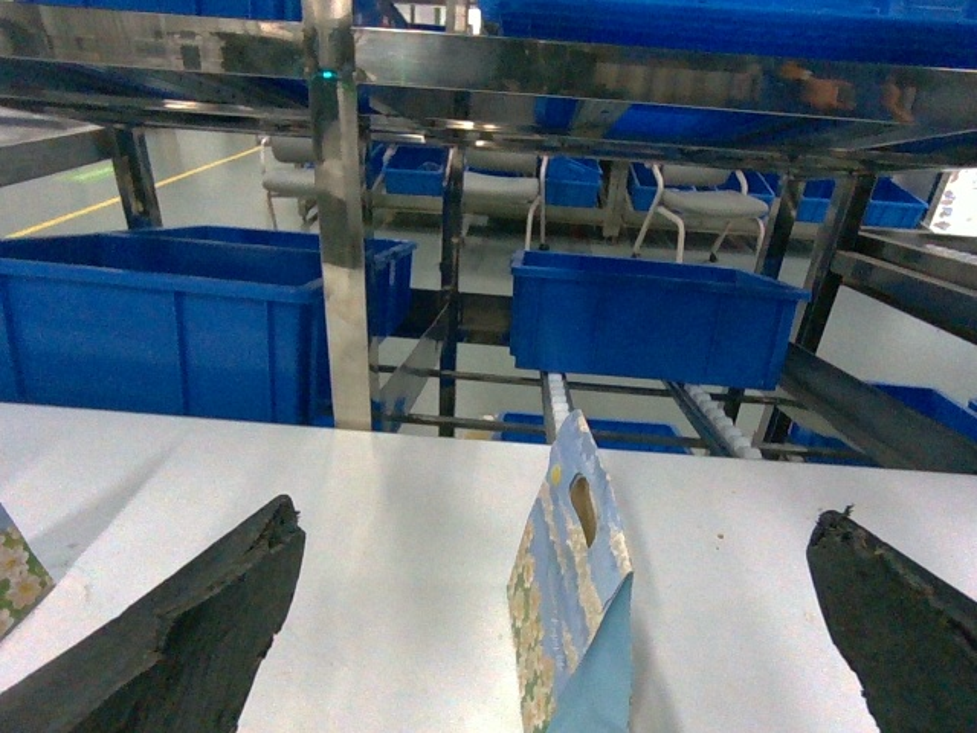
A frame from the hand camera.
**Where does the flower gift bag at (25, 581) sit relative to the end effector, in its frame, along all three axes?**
left 320 mm, down 241 mm, forward 197 mm

